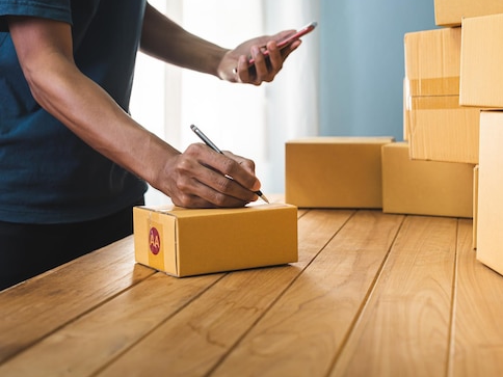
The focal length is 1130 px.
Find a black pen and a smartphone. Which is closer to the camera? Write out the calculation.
Black pen: pixel (218, 151), depth ≈ 134.3 cm
Smartphone: pixel (286, 41), depth ≈ 156.8 cm
Comparison: 134.3 < 156.8
Closer to the camera: black pen
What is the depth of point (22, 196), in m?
1.44
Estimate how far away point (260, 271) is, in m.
1.28
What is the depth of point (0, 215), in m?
1.44
